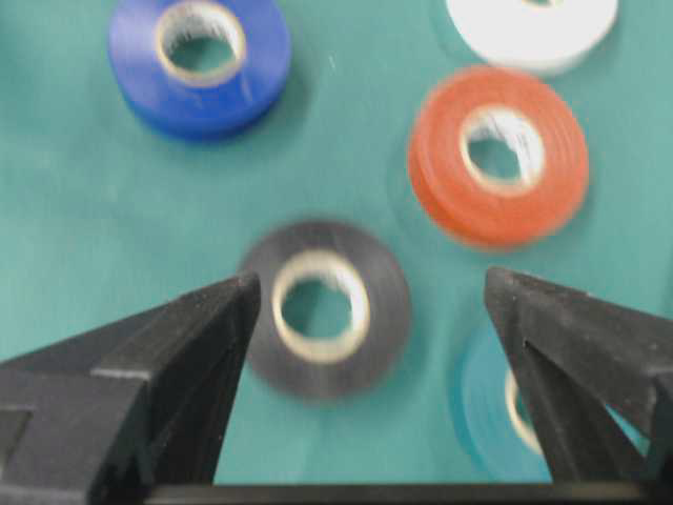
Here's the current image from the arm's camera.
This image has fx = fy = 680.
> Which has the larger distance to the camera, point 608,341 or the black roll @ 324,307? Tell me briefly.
The black roll @ 324,307 is more distant.
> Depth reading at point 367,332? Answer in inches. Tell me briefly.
That's 10.3 inches.
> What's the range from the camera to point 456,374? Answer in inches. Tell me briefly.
About 10.7 inches.
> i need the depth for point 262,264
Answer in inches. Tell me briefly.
I'd say 10.4 inches.
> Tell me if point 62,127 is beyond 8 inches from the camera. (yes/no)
Yes.
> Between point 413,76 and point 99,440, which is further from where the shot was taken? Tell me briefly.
Point 413,76 is the farther one.
